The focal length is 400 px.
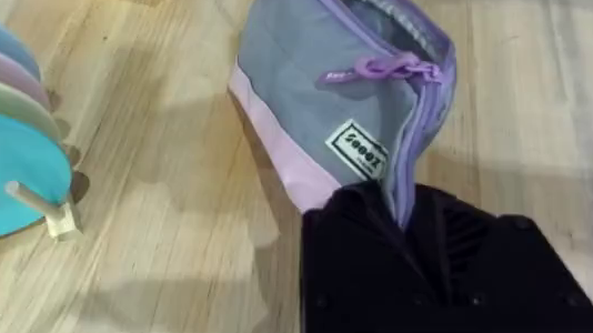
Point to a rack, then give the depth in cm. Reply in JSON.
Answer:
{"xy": [57, 221], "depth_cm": 26.1}

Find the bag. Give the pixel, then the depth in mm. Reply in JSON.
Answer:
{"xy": [323, 114], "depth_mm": 210}

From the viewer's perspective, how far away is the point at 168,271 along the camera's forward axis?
275 millimetres

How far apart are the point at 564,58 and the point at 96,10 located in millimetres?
446

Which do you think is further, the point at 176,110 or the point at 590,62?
the point at 590,62

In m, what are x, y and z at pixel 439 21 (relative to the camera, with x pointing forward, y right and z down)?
(0.400, 0.141, -0.143)

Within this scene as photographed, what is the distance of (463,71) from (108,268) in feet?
1.118

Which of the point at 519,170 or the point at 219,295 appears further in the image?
the point at 519,170

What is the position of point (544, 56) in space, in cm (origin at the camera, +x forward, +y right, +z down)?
(40.1, 24.6, -10.9)

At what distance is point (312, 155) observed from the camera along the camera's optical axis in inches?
8.26

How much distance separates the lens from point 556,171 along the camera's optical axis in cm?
35.0

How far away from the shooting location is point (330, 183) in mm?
205

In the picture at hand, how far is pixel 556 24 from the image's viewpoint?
42.1 centimetres

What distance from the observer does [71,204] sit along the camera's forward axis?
0.896 feet

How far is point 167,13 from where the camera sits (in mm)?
359

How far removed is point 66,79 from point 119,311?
0.187 m

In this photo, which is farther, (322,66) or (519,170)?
(519,170)

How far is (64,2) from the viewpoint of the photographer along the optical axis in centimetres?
34.9

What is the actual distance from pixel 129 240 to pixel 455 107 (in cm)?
29.0
